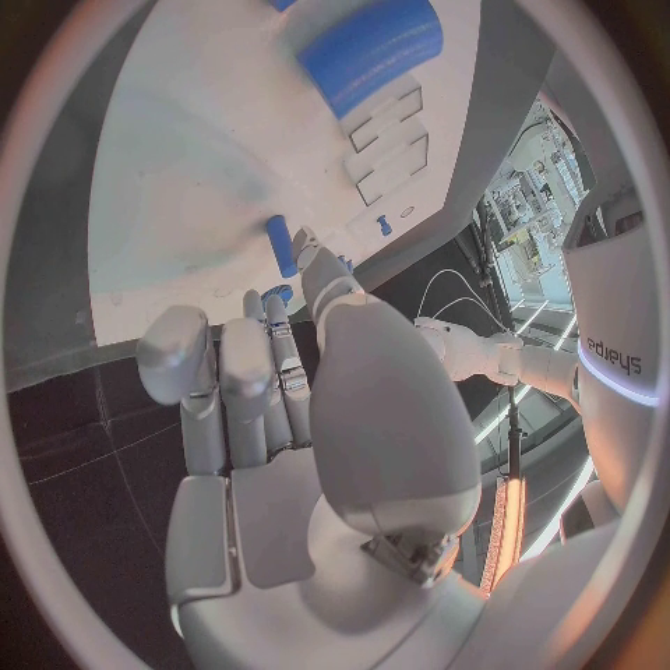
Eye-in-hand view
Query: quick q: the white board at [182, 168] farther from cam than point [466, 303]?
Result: no
